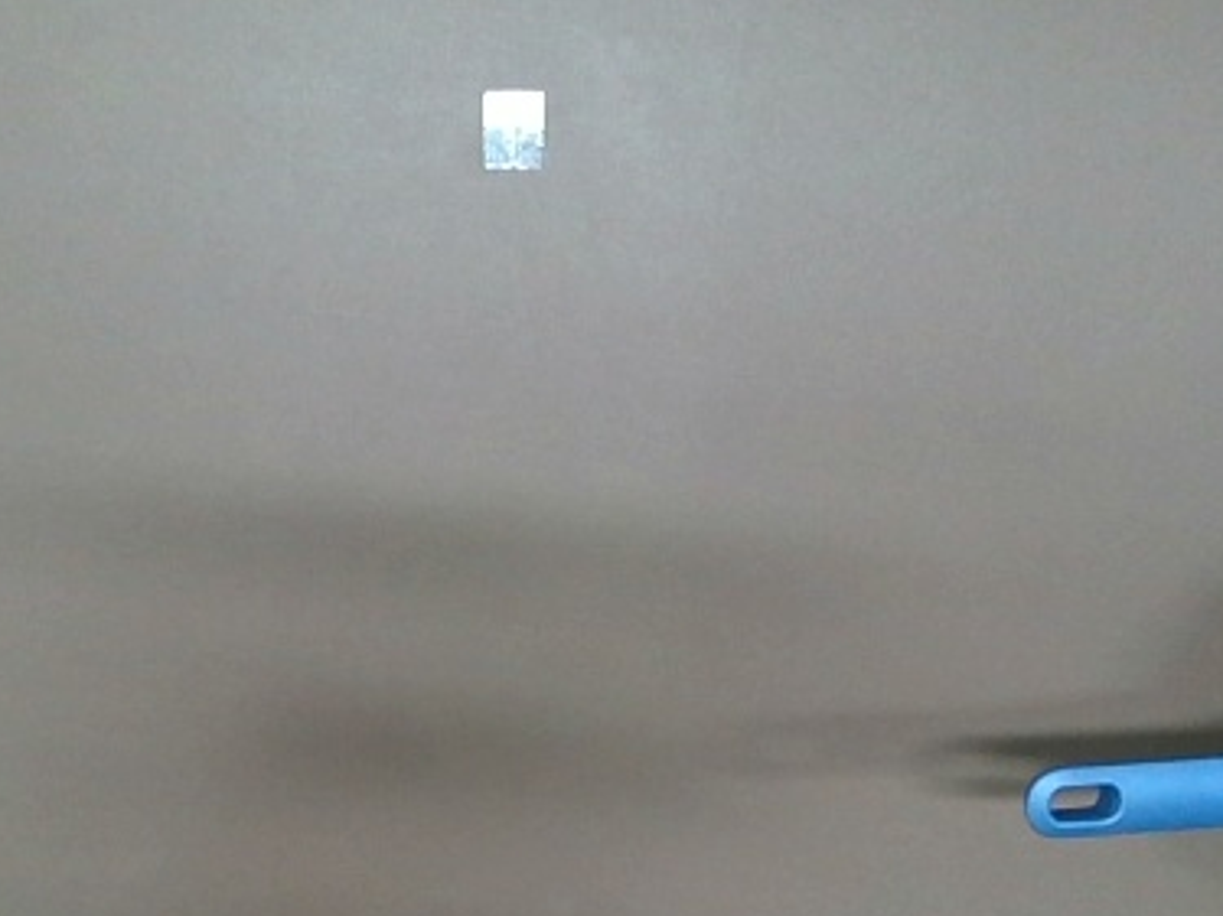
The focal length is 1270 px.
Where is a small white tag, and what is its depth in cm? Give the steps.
Location: (513, 132)
Edge pixels: (513, 89), (513, 171)
Span in the image = 171 - 89 = 82 px
Actual span ≈ 3.2 cm
Distance = focal length × actual span / span in the image = 1270 × 3.2 / 82 = 49.6 cm
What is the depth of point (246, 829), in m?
0.59
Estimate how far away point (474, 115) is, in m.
0.51
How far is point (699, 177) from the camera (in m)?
0.52
